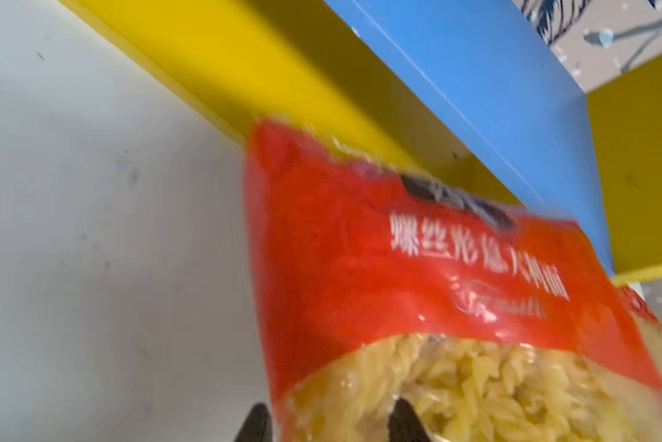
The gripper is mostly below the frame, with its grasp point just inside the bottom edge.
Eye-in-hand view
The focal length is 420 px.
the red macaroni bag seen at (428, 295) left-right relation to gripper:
Right.
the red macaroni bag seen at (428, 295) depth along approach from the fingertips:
0.030 metres.
